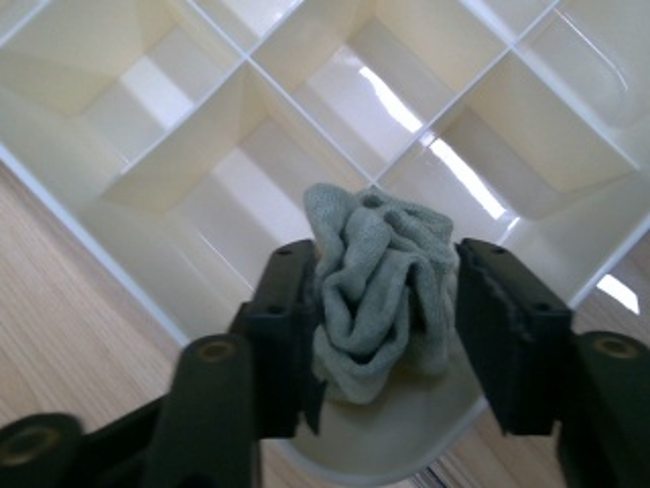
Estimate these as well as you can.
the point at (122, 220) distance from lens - 14 centimeters
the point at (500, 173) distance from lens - 18 centimeters
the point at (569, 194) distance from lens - 17 centimeters
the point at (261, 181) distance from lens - 19 centimeters
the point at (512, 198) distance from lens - 18 centimeters
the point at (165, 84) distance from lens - 19 centimeters
